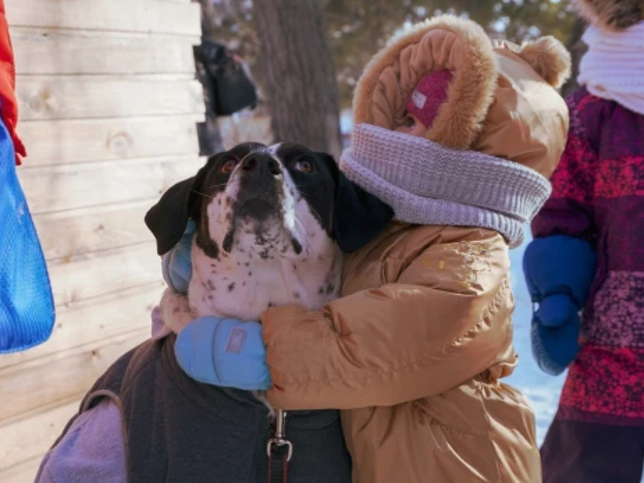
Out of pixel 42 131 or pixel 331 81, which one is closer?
pixel 42 131

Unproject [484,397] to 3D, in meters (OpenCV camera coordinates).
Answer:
(0.38, 0.36, 2.03)

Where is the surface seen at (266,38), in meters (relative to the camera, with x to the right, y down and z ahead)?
(-0.45, -1.65, 7.05)

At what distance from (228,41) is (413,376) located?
17431 millimetres

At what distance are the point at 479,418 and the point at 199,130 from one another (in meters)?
4.90

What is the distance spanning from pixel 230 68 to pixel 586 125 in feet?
12.8

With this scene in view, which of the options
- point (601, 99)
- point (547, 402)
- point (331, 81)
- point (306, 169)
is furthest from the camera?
point (331, 81)

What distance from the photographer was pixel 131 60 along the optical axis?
338 centimetres

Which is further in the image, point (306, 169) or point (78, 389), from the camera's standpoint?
point (78, 389)

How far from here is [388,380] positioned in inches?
74.8

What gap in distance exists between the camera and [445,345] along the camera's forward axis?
6.33 ft

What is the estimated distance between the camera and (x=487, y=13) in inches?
521

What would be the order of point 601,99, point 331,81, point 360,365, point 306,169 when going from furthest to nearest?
point 331,81, point 601,99, point 306,169, point 360,365

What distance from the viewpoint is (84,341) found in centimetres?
328

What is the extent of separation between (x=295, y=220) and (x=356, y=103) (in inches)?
18.9

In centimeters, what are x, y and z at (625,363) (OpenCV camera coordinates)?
(94, 38, 271)

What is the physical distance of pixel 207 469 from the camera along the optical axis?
6.46ft

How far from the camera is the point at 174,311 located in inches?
89.0

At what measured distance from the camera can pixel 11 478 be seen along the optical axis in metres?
3.08

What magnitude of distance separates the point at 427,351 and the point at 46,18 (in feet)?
6.44

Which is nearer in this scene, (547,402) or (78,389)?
(78,389)

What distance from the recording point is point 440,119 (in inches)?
85.0

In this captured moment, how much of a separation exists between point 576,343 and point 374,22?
1419 centimetres
